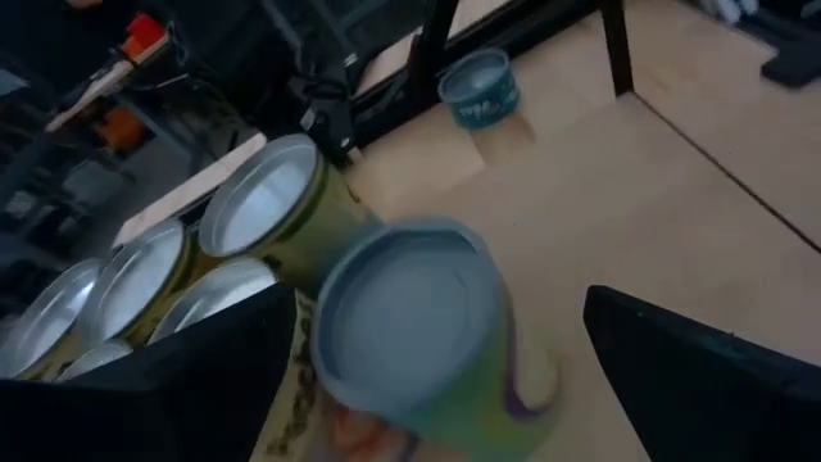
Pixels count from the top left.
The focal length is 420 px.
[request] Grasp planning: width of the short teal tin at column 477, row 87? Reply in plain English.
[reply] Measured across, the short teal tin at column 477, row 87 comes to 6.3 cm.
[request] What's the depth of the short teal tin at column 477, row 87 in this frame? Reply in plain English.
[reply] From the lens, the short teal tin at column 477, row 87 is about 35.4 cm away.
